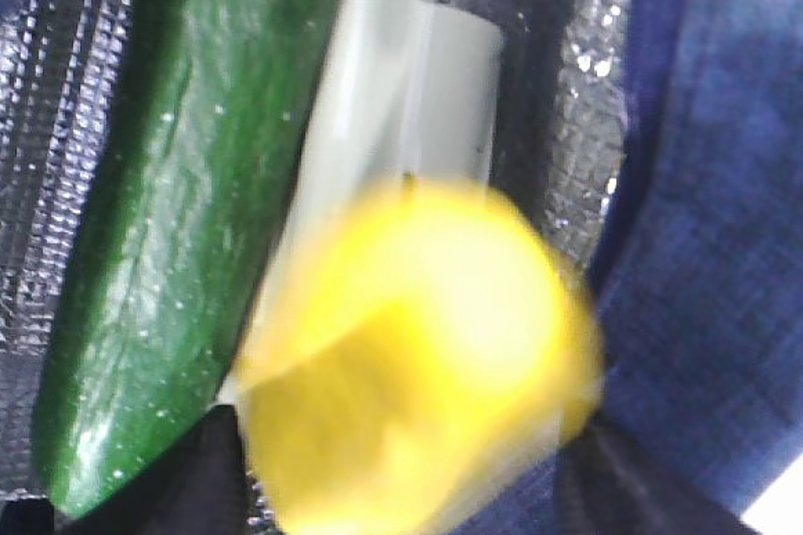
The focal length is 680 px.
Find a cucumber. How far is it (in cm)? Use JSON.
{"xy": [216, 86], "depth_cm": 13.9}
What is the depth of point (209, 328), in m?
0.162
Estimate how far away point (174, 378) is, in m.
0.164
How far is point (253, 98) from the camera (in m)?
0.142
